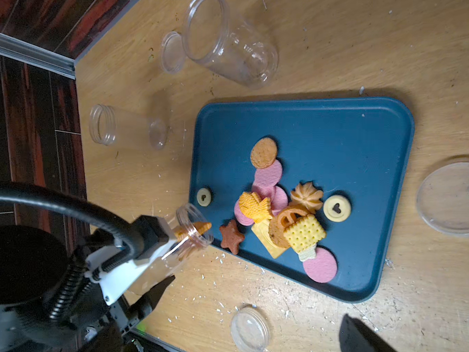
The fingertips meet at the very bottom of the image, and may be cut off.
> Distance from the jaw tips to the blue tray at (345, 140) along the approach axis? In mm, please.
212 mm
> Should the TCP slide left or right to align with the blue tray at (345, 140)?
right
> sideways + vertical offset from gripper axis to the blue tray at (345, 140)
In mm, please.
right 135 mm; up 26 mm
